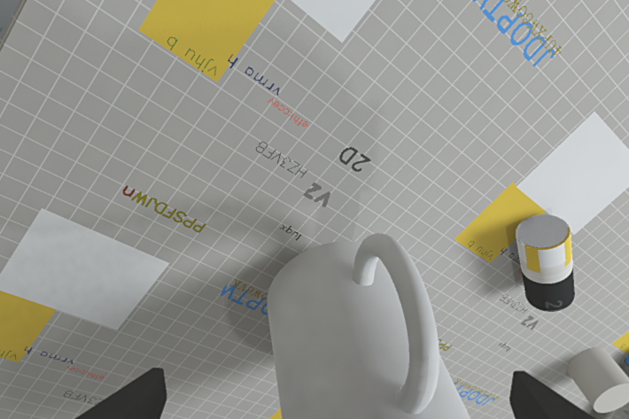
left/right distance from the fingertips to the mug near 357,336
Right by 8 mm.
Do I correct left or right to get aligned with the battery near 546,261?
Right.
So how far away from us is the battery near 546,261 in this picture?
248 mm.
How big is the sideways gap from the hand to the cap near 601,380, and which way?
Right by 174 mm.
I need to know whether the spot at 472,345 is less than 300 mm from the hand's fingertips. Yes or no?
Yes.
what in-plane offset gets the end effector aligned with the spot at 15,40 in the wrist cam view
Left by 110 mm, up by 93 mm.
